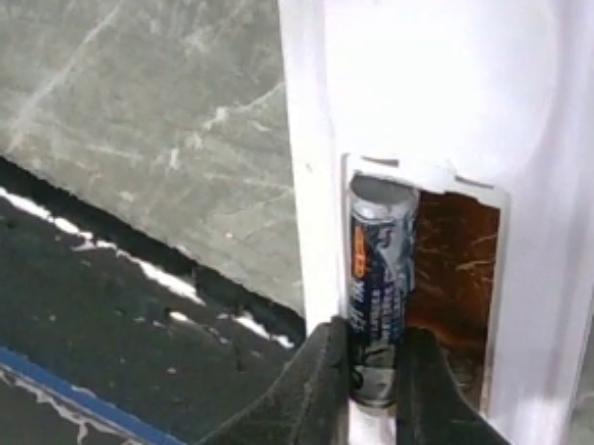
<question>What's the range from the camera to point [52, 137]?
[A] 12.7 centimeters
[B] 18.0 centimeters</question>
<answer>B</answer>
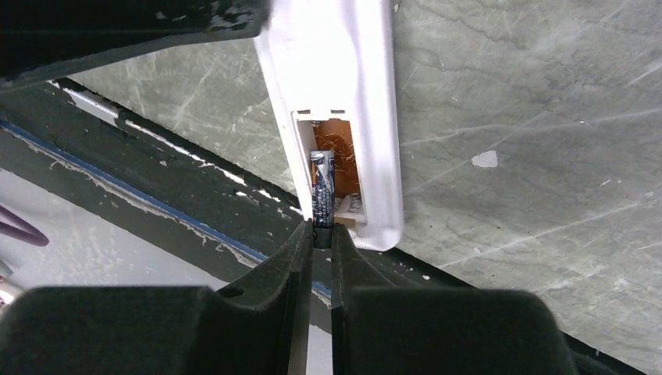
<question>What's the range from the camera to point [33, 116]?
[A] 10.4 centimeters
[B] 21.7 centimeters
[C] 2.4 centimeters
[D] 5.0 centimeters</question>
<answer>B</answer>
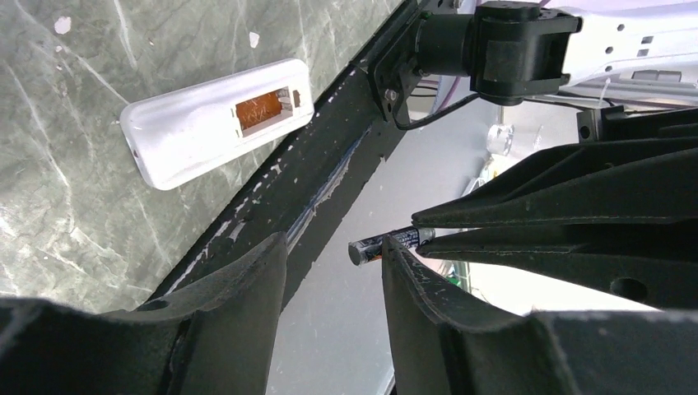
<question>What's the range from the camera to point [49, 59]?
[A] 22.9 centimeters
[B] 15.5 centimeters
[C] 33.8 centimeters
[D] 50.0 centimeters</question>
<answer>B</answer>
